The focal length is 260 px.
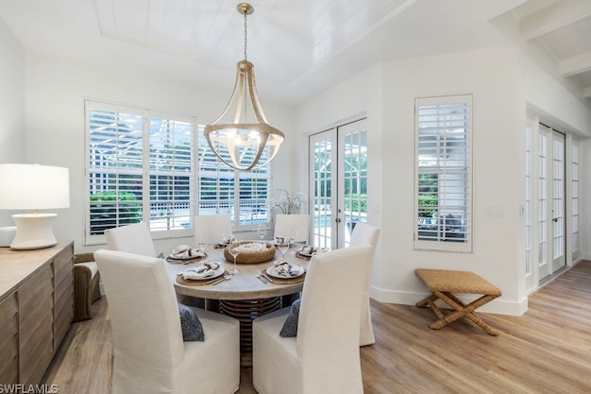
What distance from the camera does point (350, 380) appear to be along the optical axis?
1482 millimetres

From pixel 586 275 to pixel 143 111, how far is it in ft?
22.6

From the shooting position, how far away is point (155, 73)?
3.37 metres

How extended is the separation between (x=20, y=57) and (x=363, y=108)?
3.82 meters

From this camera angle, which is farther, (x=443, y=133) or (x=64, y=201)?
(x=443, y=133)

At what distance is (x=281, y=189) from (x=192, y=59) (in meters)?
2.37

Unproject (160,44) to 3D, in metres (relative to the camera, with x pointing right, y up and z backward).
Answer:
(-1.44, 1.62, -2.76)

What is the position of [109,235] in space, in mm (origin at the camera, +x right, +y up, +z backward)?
(-1376, -286, -1900)

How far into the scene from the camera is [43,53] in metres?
2.91

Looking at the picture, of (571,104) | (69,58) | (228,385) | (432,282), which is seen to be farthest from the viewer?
(571,104)

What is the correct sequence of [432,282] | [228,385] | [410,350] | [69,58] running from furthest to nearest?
[69,58], [432,282], [410,350], [228,385]

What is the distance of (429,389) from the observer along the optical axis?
168cm

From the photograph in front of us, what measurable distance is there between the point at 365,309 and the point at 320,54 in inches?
106

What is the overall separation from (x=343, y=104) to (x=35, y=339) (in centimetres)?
376

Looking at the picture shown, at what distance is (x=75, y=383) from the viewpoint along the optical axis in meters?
1.74

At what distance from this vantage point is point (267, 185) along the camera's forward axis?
4529 mm

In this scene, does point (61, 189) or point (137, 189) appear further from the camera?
point (137, 189)

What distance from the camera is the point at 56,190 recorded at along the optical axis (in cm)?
208

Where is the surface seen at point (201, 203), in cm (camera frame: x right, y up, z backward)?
(-141, -10, -387)

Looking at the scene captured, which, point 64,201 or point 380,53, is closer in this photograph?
point 64,201

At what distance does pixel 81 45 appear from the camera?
9.05 feet

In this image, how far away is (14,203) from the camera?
1.90 meters

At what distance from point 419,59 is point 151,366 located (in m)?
3.60
